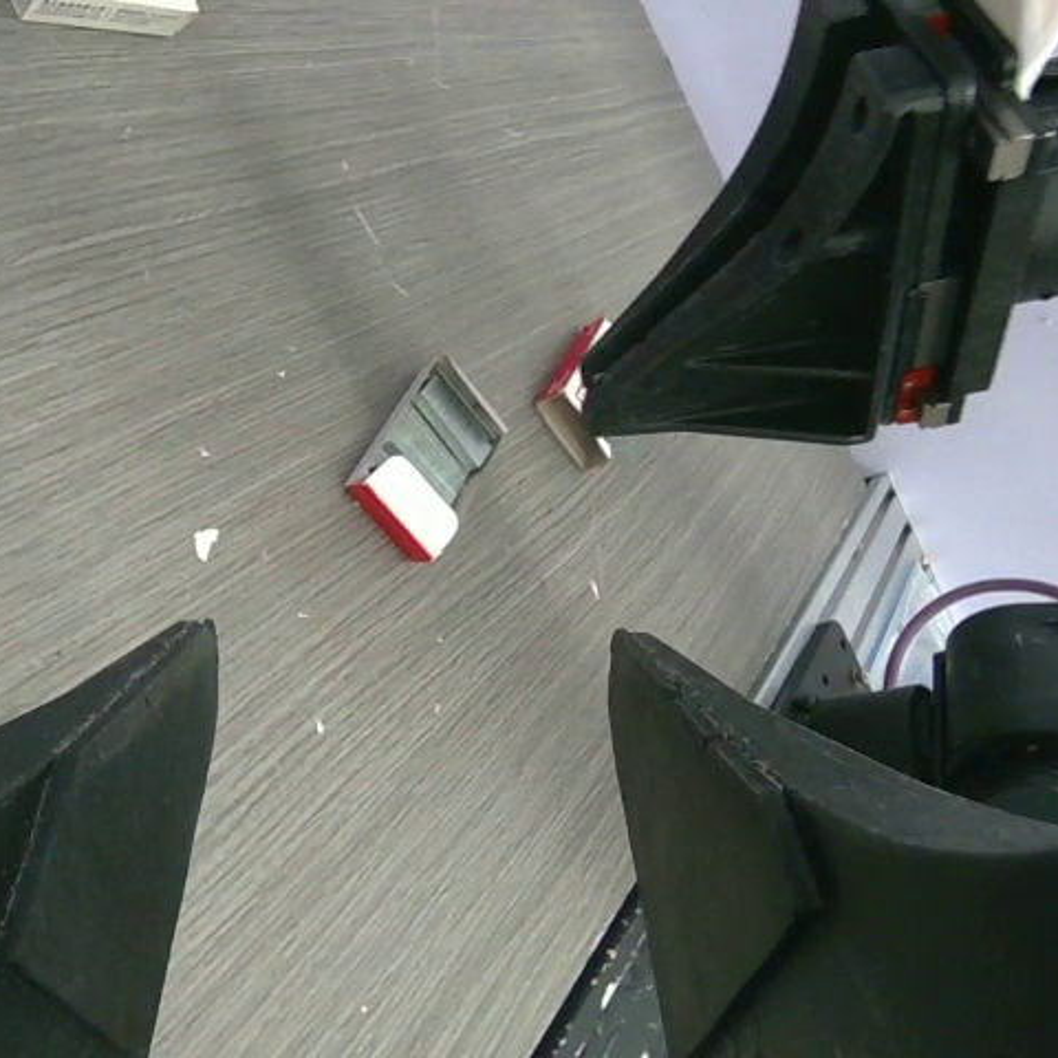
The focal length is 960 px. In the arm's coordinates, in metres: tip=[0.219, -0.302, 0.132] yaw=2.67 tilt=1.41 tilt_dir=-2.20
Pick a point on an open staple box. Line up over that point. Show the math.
Open staple box: at (426, 459)
Going straight down, the gripper lands at: (76, 774)
Offset right in the image ~ 0.098 m
Offset up in the image ~ 0.120 m
Image right, in the arm's axes = (cos(yaw), sin(yaw)) = (cos(2.67), sin(2.67)) = (-0.891, 0.454)
Image up, in the arm's axes = (-sin(yaw), cos(yaw)) = (-0.454, -0.891)
Move = offset right * image right + offset up * image up = 0.098 * (-0.891, 0.454) + 0.120 * (-0.454, -0.891) = (-0.142, -0.062) m
Target = tip + move = (0.219, -0.302) + (-0.142, -0.062) = (0.077, -0.364) m
Length of the move = sqrt((-0.142)**2 + (-0.062)**2) = 0.155 m
Already lined up (within 0.02 m)? 0.155 >= 0.02, so no
